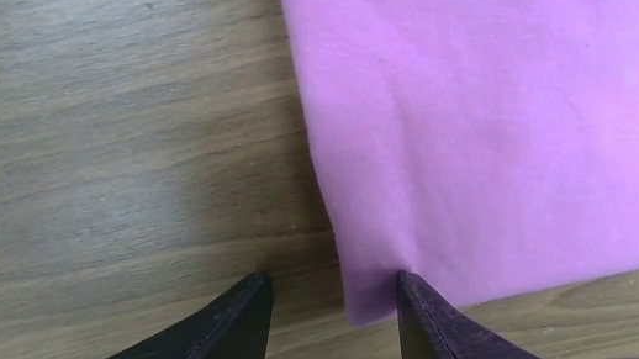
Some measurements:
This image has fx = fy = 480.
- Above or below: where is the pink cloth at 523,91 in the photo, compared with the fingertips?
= above
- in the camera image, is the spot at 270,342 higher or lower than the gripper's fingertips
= lower
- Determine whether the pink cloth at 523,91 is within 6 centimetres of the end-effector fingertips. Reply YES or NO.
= NO
